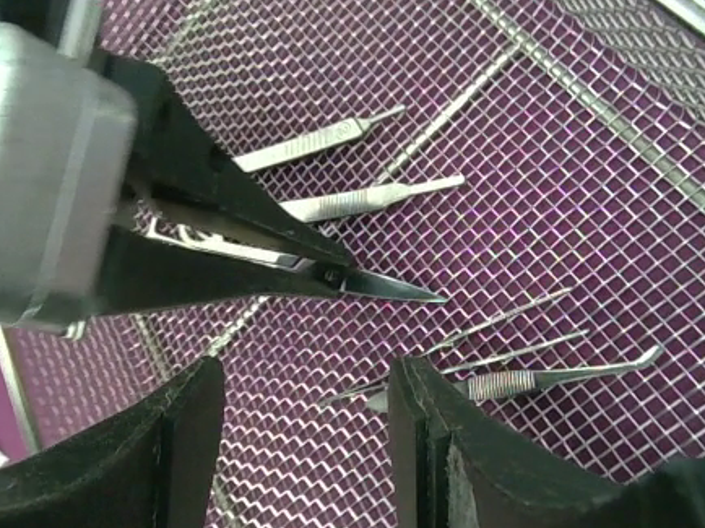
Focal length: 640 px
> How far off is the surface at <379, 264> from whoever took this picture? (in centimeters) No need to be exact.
25 cm
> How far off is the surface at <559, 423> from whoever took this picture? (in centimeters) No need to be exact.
20 cm
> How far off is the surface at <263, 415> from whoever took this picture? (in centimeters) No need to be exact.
26 cm
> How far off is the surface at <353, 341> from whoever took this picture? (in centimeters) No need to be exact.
25 cm
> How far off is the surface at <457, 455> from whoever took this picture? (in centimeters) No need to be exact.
8 cm
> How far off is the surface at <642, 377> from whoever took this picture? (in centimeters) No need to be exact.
19 cm
